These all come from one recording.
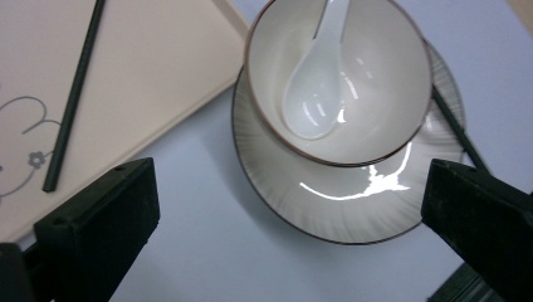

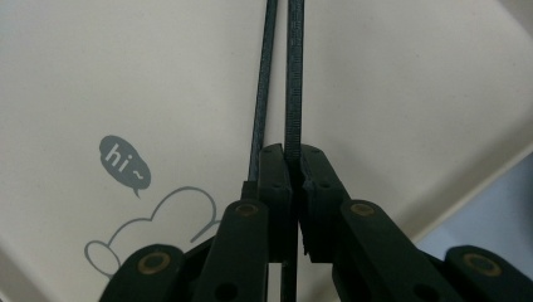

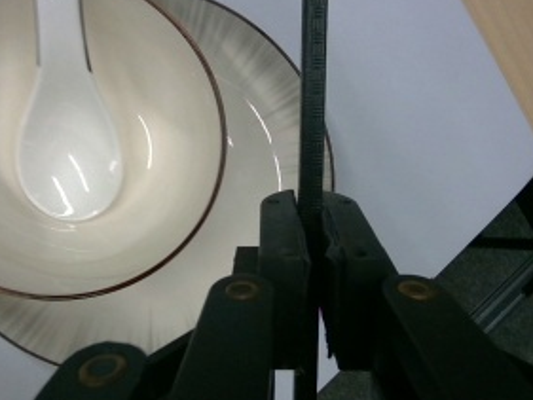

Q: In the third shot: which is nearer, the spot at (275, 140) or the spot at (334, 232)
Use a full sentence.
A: Of the spot at (275, 140) and the spot at (334, 232), nearest the camera position is the spot at (334, 232).
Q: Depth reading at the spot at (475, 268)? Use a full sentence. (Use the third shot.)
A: The picture puts the spot at (475, 268) at a depth of 105.3 cm.
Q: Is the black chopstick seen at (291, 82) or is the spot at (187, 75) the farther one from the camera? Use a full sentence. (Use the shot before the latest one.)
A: As for the black chopstick seen at (291, 82) and the spot at (187, 75), the farther away is the spot at (187, 75).
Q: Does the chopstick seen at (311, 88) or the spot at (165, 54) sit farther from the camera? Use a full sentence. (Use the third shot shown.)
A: Depth comparison of the chopstick seen at (311, 88) and the spot at (165, 54): the farther is the spot at (165, 54).
